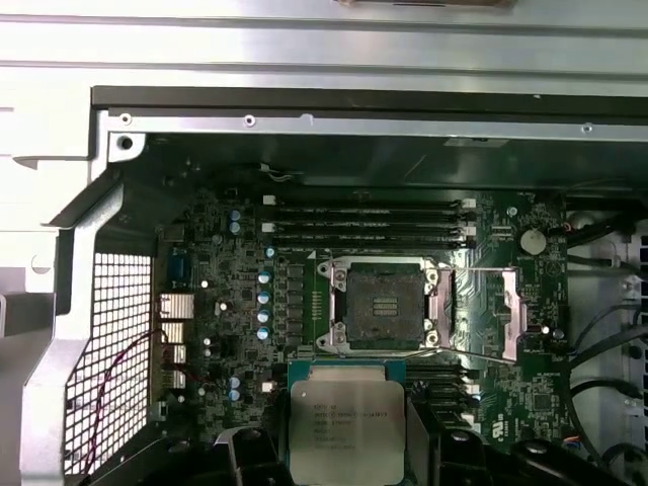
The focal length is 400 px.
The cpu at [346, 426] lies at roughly fifteen centimetres from the camera.
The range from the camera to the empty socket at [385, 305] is thirty centimetres.
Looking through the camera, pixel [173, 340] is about twenty-eight centimetres away.
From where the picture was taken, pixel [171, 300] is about twenty-eight centimetres away.
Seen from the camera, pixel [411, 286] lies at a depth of thirty-one centimetres.
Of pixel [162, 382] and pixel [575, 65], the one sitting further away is pixel [575, 65].
